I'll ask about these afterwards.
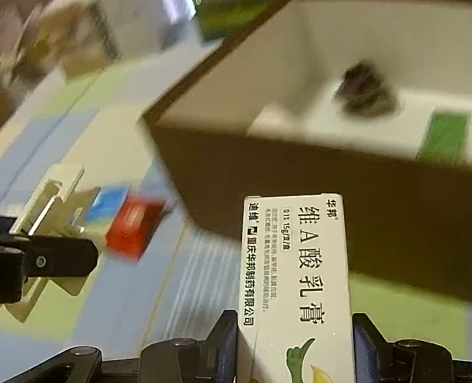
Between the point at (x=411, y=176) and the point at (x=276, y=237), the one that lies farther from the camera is the point at (x=411, y=176).
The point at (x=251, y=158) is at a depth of 10.8 inches.
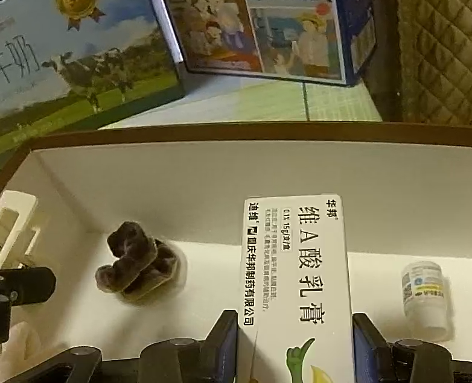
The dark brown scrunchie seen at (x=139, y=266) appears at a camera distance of 12.8 inches.
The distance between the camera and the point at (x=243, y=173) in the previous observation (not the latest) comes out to 11.4 inches.
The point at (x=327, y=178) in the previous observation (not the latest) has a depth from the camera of 9.8 inches.
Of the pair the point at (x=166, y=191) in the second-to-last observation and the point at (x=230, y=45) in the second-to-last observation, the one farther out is the point at (x=166, y=191) in the second-to-last observation.
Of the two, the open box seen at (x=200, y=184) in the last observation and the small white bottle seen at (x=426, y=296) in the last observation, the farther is the open box.
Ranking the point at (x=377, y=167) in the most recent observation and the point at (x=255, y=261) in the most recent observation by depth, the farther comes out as the point at (x=377, y=167) in the most recent observation.
